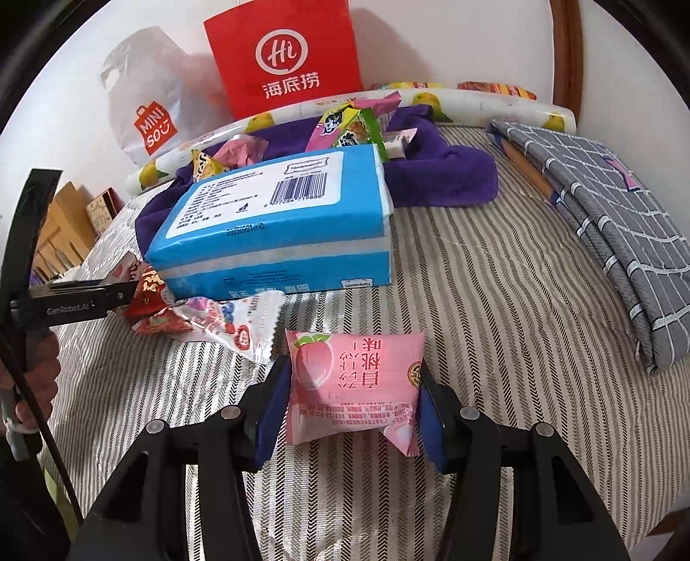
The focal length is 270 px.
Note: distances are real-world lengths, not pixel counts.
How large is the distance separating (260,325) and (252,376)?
3.0 cm

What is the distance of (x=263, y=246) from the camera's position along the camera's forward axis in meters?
0.135

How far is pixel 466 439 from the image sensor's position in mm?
66

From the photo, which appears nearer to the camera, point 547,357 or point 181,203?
point 547,357

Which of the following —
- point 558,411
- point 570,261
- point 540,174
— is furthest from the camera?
point 540,174

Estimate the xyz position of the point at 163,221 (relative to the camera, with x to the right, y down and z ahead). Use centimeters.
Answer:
(-18.6, -7.2, 20.9)

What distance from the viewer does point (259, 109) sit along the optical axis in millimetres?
358

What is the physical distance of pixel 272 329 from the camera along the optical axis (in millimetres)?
130

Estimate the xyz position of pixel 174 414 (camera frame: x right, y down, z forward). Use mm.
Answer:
(-108, 74, 124)

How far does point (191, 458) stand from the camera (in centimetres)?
6.1

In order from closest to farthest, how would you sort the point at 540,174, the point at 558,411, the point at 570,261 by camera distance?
the point at 558,411
the point at 570,261
the point at 540,174

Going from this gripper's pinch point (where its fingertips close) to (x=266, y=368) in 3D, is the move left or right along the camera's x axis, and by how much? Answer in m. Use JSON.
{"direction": "left", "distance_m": 0.047}

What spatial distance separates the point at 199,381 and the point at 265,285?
2.93 inches

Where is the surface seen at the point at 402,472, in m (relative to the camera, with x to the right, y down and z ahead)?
(0.023, 0.079, 0.097)

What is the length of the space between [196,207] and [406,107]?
1.029 feet

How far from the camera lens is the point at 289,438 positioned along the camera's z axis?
0.106 m

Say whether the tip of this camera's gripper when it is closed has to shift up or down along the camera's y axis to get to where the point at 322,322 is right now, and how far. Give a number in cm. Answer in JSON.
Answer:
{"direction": "up", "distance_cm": 2.0}

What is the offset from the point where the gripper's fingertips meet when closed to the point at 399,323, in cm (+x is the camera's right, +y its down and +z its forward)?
(2.6, -2.0, 1.4)

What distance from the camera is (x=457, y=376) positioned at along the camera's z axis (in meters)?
0.120

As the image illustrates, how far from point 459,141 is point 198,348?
378mm

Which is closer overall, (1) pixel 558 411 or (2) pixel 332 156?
(1) pixel 558 411

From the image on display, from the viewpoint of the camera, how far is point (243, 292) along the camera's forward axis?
16.5 centimetres

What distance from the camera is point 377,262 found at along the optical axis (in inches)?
5.63

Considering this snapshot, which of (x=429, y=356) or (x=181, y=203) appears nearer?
(x=429, y=356)

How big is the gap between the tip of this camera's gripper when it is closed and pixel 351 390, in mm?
32

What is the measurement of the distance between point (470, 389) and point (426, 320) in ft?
0.147

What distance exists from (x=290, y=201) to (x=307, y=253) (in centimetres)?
2.9
